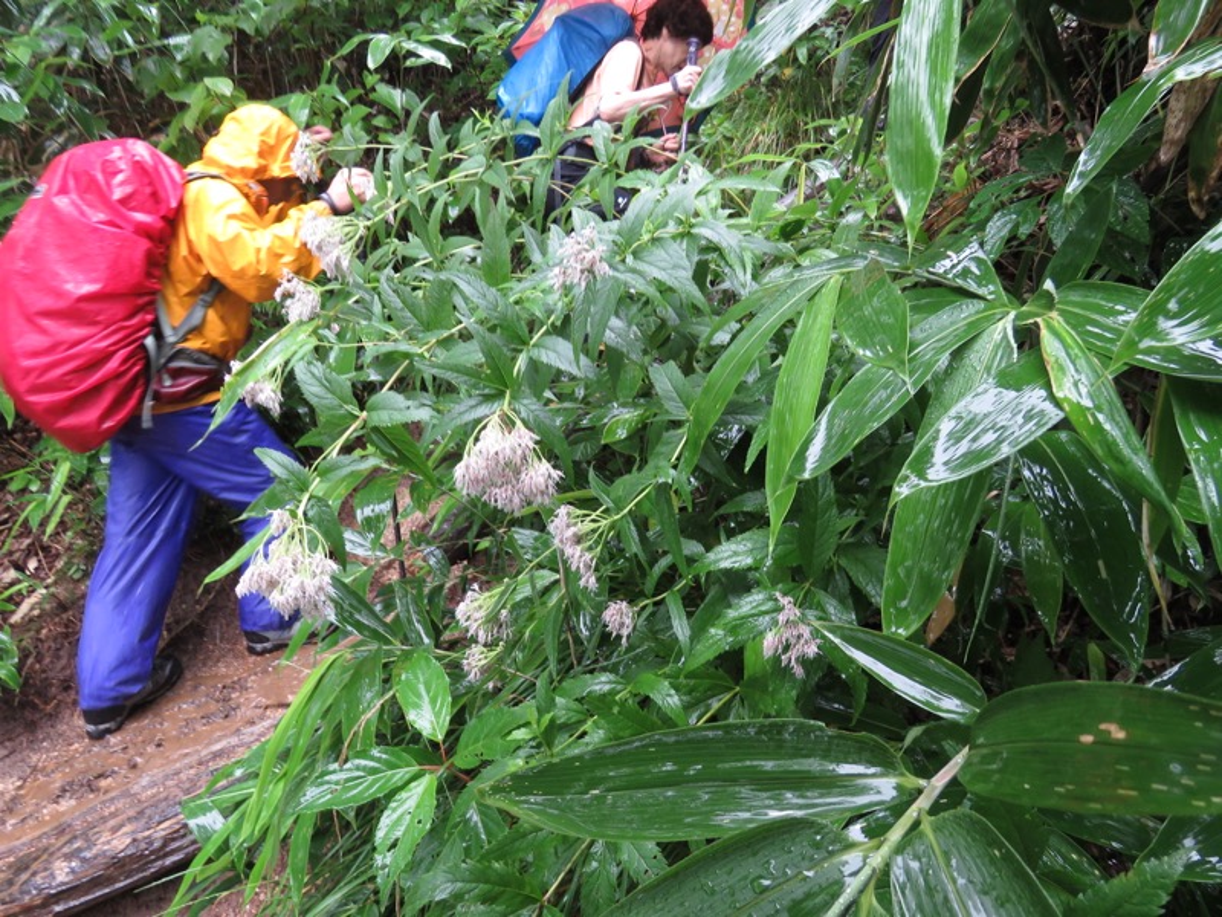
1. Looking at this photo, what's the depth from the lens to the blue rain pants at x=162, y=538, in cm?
205.0 centimeters.
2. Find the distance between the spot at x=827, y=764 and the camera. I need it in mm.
593 millimeters.
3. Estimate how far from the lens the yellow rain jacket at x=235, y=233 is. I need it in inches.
64.3 inches.
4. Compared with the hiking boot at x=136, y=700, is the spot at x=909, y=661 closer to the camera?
Yes.
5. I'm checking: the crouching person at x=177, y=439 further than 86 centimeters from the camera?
Yes.
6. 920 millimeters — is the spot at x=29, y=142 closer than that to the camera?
No.
